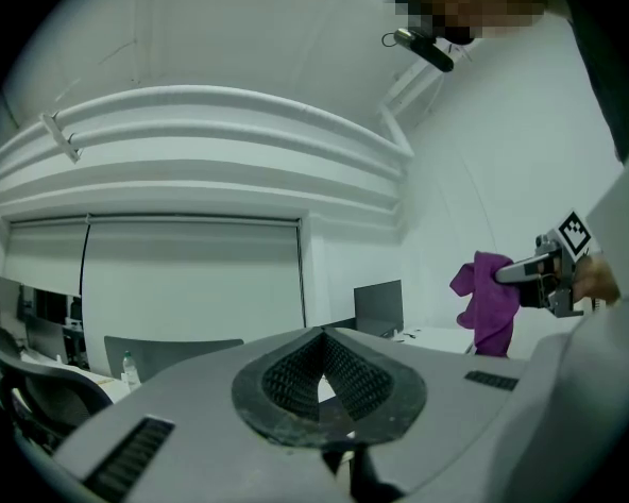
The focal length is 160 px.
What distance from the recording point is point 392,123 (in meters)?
1.073

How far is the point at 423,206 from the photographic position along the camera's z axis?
1.335 meters

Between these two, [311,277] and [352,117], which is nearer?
[311,277]

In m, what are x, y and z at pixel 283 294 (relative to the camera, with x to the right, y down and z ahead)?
(-0.229, 0.309, 1.135)

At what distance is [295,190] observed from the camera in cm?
115.2

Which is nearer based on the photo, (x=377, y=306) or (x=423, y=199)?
(x=377, y=306)

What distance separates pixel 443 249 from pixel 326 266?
1063 millimetres

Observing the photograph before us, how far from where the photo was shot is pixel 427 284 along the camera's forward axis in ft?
4.215

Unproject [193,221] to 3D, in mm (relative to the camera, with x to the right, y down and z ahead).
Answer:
(-855, -208, 985)

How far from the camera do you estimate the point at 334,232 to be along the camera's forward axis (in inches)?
47.55

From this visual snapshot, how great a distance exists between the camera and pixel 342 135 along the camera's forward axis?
0.753 meters

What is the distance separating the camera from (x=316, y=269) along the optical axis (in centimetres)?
105.0

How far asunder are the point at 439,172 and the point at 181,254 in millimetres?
2228

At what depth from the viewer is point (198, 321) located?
2.846ft

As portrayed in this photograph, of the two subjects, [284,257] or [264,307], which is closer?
[264,307]

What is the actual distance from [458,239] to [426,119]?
1.367m

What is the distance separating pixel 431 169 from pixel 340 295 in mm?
1478

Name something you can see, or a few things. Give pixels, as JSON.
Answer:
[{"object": "cloth", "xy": [487, 304]}]
